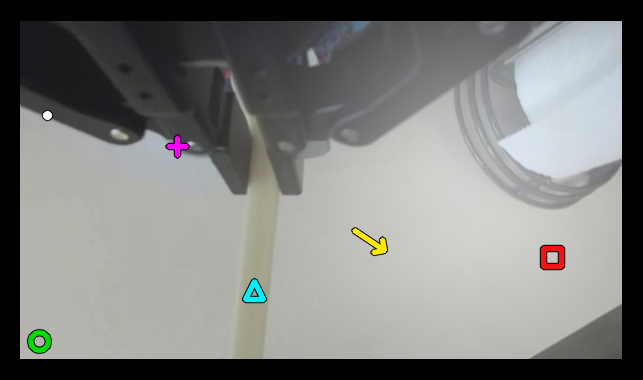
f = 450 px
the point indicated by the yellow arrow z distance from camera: 30.2 cm
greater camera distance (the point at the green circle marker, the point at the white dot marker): The point at the green circle marker
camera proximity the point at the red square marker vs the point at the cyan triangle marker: The point at the cyan triangle marker
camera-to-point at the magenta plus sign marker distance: 13.4 cm
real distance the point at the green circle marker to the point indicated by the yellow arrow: 19.9 cm
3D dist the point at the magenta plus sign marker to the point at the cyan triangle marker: 5.1 cm
